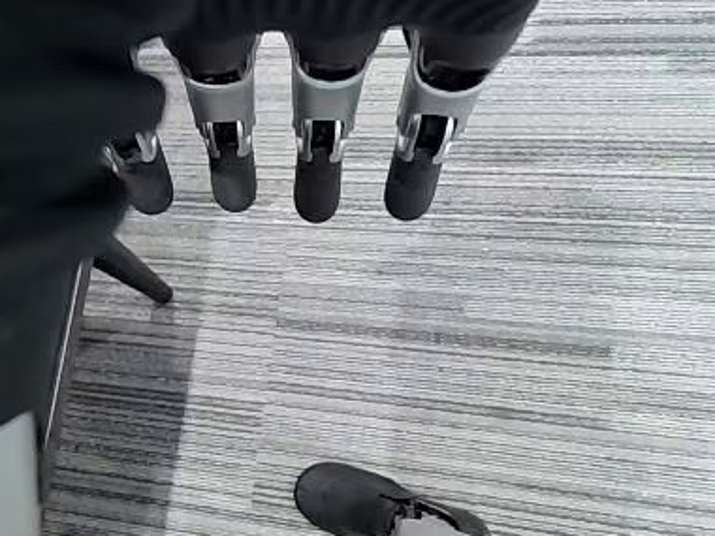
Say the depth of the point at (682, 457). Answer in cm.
56.2
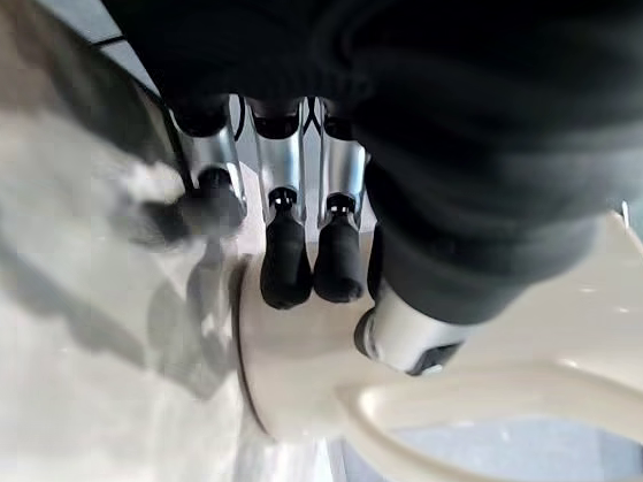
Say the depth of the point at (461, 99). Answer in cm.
5.1
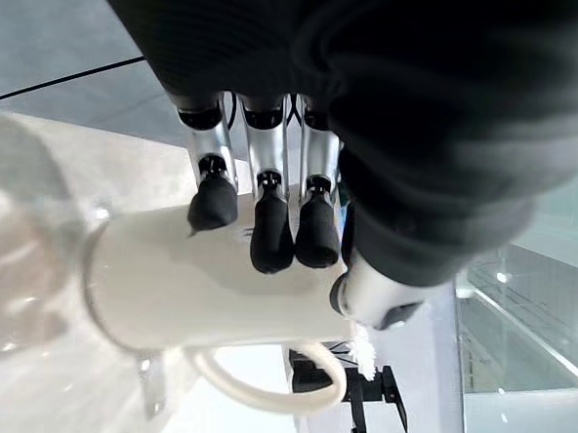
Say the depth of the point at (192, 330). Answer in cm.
15.3
